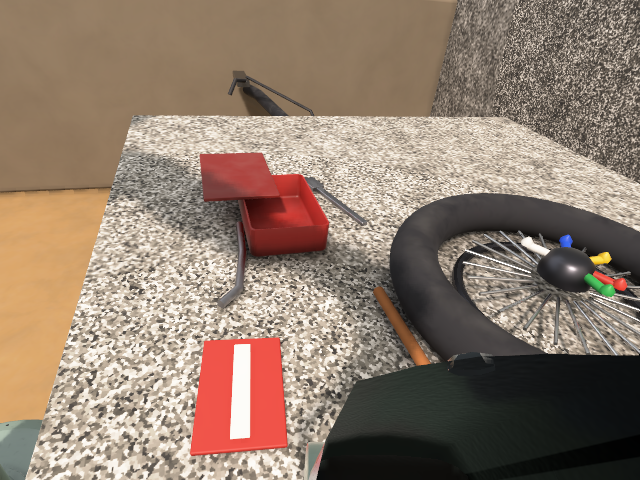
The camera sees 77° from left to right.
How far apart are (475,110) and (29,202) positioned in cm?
246.8

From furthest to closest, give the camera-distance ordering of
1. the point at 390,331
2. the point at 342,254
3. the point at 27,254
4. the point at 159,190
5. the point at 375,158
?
1. the point at 27,254
2. the point at 375,158
3. the point at 159,190
4. the point at 342,254
5. the point at 390,331

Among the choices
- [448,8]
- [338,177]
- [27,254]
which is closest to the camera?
[338,177]

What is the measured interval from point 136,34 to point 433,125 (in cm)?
157.2

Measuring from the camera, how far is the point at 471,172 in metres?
0.951

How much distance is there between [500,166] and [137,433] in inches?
37.71

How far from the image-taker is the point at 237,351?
0.443 meters

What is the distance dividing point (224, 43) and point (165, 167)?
1.533m

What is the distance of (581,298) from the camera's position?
0.589 meters

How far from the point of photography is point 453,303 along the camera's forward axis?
0.451m

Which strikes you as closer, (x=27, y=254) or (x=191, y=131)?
(x=191, y=131)

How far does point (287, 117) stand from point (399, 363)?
2.923ft

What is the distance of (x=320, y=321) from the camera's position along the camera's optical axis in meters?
0.502

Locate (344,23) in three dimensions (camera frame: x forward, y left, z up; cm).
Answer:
(217.9, -13.4, 118.0)

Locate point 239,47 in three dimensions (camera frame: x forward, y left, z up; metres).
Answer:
(2.103, 0.423, 1.013)

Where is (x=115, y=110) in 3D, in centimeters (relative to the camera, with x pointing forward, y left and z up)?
(210.8, 107.9, 68.3)

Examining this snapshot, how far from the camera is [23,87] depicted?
1941mm

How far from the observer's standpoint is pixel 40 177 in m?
2.192

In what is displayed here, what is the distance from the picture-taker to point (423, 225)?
589 millimetres

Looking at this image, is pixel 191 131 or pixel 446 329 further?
pixel 191 131

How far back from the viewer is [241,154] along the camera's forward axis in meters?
0.773

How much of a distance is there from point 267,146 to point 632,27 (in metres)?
1.393
